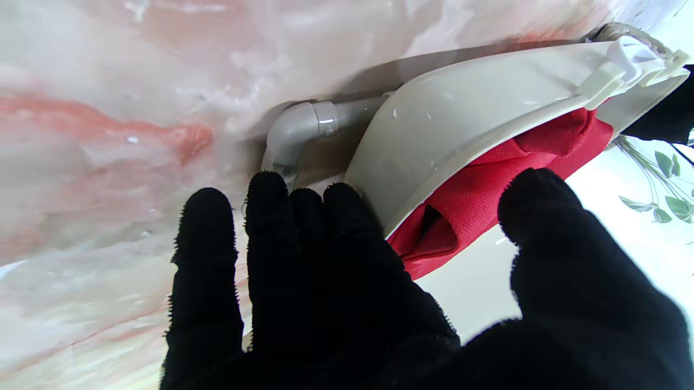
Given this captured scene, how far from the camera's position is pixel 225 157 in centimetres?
14.5

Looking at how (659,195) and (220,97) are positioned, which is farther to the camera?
(659,195)

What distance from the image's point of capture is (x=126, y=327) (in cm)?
24.5

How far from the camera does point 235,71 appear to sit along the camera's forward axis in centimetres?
11.1

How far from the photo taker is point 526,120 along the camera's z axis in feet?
0.381

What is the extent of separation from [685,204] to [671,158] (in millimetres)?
170

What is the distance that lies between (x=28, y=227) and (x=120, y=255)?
51 millimetres

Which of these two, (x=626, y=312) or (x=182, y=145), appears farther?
(x=182, y=145)

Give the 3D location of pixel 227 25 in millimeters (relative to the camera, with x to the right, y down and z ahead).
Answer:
(-39, -55, 96)

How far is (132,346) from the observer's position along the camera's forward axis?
0.287m

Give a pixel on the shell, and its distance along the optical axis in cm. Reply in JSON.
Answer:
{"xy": [460, 119], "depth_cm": 11.1}

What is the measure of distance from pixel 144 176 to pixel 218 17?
3.03 inches

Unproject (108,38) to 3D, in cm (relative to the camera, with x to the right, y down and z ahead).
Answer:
(-6.8, -4.4, 8.3)

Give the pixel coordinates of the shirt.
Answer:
(476,200)

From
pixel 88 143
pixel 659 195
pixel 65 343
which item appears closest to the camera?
pixel 88 143

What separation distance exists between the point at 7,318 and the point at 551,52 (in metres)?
0.320

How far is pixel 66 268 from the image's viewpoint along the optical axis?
15.0 centimetres

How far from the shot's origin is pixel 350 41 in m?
0.126

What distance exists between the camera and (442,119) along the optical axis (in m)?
0.112

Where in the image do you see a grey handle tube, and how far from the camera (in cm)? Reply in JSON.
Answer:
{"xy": [303, 130], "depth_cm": 13.2}
